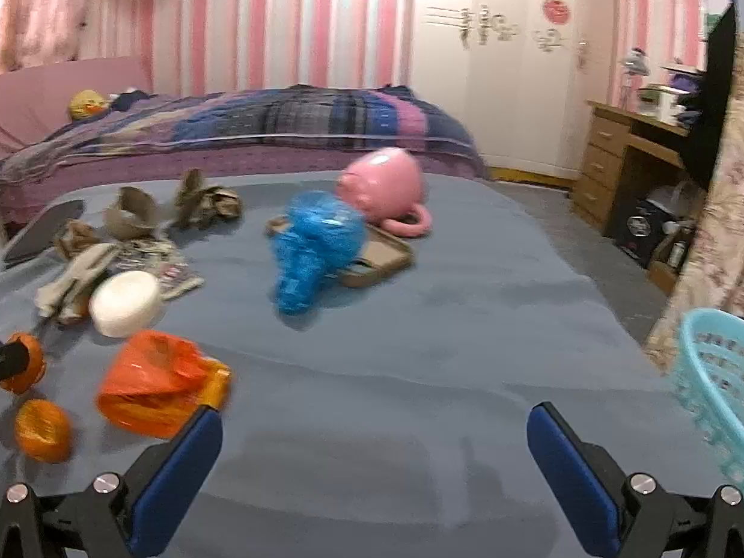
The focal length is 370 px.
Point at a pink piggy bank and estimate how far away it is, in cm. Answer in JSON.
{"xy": [383, 185], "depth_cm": 35.2}
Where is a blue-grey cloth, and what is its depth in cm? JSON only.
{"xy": [376, 527], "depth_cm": 13.6}
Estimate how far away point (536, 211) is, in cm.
200.6
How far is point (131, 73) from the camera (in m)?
2.126
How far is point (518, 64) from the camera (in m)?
2.041
